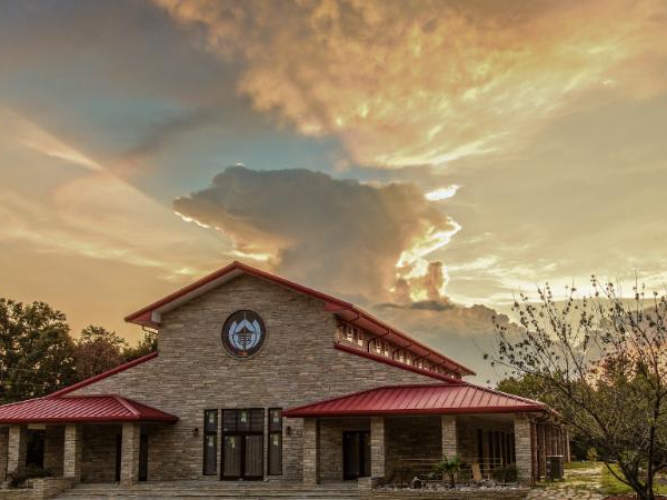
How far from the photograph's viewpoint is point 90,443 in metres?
31.0

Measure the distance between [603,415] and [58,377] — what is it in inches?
1812

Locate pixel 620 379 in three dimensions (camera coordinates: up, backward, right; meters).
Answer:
(-2.22, -12.94, 4.92)

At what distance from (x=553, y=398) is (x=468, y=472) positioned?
11283 mm

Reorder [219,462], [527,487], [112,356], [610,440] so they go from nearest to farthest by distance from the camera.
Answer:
1. [610,440]
2. [527,487]
3. [219,462]
4. [112,356]

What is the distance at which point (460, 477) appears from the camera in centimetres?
2373

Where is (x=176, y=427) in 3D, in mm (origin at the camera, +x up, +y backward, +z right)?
(-6758, -29796, -5973)

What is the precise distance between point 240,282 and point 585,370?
19072mm

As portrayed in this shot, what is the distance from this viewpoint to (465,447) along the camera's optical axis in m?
29.2

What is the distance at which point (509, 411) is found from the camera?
2282cm

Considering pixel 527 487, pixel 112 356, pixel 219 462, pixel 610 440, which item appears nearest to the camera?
pixel 610 440

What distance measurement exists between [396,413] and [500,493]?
418 cm

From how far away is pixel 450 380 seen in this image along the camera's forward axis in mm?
25981

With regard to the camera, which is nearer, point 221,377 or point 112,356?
point 221,377

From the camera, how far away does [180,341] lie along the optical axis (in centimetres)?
3052

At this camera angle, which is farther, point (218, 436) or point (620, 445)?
point (218, 436)

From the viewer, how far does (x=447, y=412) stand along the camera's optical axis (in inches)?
925

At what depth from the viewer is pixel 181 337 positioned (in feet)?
100

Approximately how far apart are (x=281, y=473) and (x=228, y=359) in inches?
188

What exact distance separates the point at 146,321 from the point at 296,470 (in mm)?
8440

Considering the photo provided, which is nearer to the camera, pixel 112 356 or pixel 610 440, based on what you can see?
pixel 610 440

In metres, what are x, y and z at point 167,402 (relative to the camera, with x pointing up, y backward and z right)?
(-5.88, -30.07, -6.36)

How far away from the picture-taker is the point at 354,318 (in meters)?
29.3
